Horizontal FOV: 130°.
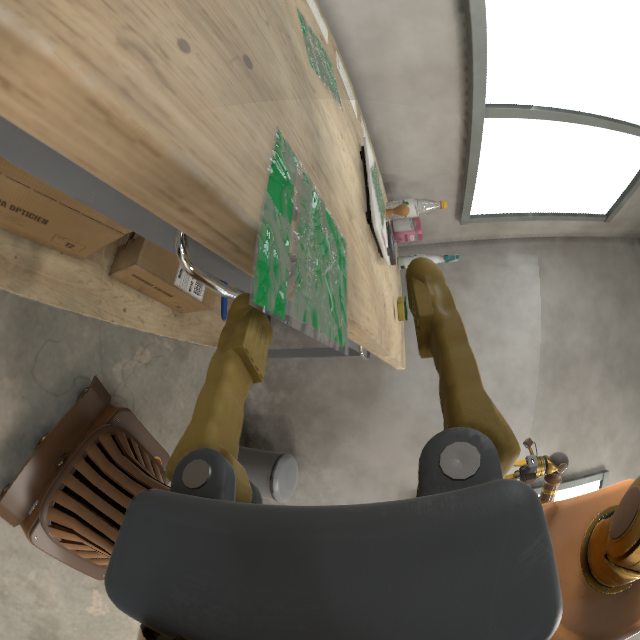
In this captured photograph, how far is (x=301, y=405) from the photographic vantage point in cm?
142.9

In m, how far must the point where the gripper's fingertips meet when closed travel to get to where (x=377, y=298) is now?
0.34

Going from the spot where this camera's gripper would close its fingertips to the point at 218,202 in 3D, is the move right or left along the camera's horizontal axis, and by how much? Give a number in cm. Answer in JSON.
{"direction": "left", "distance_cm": 4.7}

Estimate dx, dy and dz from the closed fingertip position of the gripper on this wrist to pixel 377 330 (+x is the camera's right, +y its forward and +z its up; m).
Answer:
(0.084, 0.302, -0.025)

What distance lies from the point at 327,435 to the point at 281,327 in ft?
2.11

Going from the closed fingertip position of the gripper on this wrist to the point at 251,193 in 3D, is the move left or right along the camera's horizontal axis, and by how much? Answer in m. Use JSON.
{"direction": "left", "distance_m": 0.038}

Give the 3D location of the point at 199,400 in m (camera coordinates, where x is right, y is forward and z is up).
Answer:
(-0.042, 0.088, -0.028)

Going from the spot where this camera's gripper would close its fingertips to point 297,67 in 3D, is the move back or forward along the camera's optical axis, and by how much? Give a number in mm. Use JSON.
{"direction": "forward", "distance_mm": 45}

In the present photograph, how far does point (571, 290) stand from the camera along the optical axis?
3.421 feet

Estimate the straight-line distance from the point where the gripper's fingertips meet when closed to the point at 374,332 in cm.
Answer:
28.3

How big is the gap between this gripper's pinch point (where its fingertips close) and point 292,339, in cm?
141.0

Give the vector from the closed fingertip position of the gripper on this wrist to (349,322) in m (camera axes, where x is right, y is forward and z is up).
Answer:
(0.025, 0.169, -0.011)

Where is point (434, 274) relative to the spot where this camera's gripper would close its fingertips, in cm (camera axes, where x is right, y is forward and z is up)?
(4.1, -2.5, 1.0)

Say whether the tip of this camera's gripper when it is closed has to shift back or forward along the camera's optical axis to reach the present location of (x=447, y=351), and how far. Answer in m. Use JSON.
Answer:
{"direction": "back", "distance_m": 0.056}

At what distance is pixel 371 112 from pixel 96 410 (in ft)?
3.83

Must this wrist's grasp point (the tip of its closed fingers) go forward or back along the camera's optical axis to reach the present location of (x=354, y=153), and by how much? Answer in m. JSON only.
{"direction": "forward", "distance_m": 0.267}

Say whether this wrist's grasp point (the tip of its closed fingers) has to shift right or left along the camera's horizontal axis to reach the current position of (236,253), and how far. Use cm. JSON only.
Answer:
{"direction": "left", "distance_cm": 5.2}

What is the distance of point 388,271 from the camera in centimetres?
70.7

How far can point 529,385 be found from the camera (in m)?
1.05

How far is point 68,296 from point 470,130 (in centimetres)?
115.9
